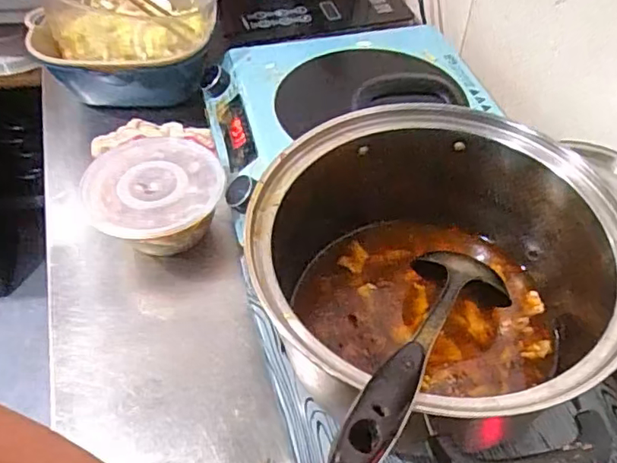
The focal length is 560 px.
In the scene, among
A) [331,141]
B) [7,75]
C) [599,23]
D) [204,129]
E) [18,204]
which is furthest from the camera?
[18,204]

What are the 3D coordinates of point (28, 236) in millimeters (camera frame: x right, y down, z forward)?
(-761, 15, 1602)

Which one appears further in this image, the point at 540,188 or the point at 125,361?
the point at 125,361

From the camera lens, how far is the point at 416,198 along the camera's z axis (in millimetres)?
541

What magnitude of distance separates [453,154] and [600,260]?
0.529ft

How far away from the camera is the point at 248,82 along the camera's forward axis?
2.551 ft

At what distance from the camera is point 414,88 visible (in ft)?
1.691

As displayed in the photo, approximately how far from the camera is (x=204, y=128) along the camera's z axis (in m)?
0.777

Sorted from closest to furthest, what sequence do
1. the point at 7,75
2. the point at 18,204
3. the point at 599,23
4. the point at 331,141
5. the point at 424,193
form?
1. the point at 331,141
2. the point at 424,193
3. the point at 599,23
4. the point at 7,75
5. the point at 18,204

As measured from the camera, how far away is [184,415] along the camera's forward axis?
54.1 centimetres

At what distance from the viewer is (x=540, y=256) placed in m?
0.493

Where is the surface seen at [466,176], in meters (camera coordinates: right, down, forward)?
(0.149, -0.052, 0.513)

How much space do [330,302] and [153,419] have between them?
7.90 inches

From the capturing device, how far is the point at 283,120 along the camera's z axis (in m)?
0.749

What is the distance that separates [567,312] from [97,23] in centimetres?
77.1

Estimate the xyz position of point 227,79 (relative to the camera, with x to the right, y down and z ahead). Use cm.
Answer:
(-11.1, -21.2, 79.4)

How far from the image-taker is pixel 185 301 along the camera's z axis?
0.639m

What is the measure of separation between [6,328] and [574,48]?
164.6 cm

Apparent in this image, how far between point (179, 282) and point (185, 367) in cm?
11.4

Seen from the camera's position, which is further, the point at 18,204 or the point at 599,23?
the point at 18,204

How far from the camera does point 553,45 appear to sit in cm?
70.1

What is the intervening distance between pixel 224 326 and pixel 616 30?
548mm
